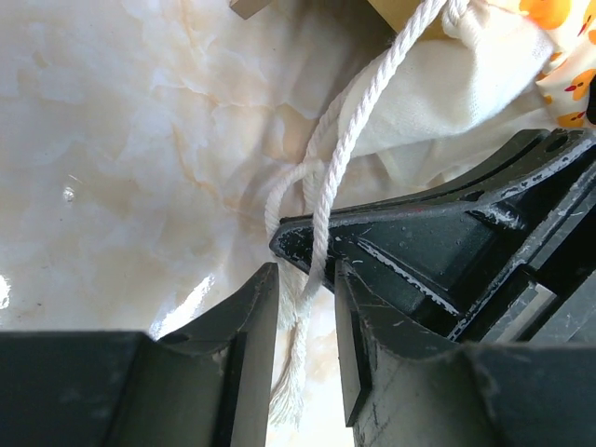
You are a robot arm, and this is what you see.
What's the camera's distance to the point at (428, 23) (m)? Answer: 0.111
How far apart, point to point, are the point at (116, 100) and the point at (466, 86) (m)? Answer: 0.125
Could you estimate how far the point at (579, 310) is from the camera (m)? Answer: 0.116
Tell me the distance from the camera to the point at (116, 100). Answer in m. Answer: 0.139
